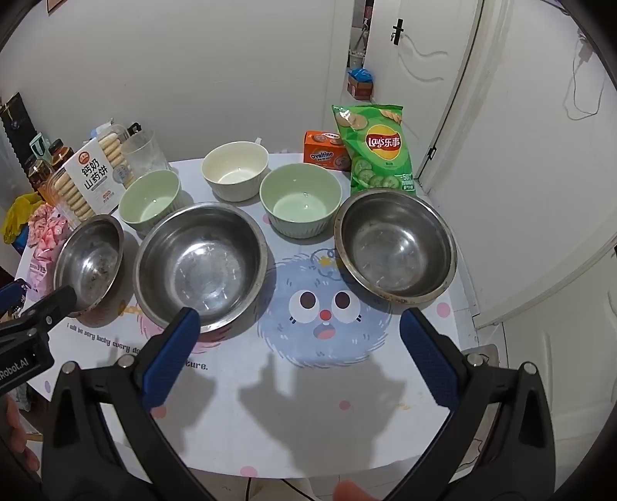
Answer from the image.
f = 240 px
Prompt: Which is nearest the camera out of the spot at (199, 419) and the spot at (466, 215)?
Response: the spot at (199, 419)

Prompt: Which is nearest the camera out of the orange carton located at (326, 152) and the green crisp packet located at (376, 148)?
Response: the green crisp packet

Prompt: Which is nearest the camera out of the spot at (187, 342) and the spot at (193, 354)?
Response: the spot at (187, 342)

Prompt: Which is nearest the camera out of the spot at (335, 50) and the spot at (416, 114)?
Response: the spot at (335, 50)

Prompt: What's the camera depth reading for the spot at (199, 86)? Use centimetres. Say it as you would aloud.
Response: seventy-five centimetres

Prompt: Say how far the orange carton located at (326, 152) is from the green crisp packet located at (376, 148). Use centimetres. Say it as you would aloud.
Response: ten centimetres

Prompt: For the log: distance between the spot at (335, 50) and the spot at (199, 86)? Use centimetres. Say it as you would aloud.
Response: fifty-five centimetres

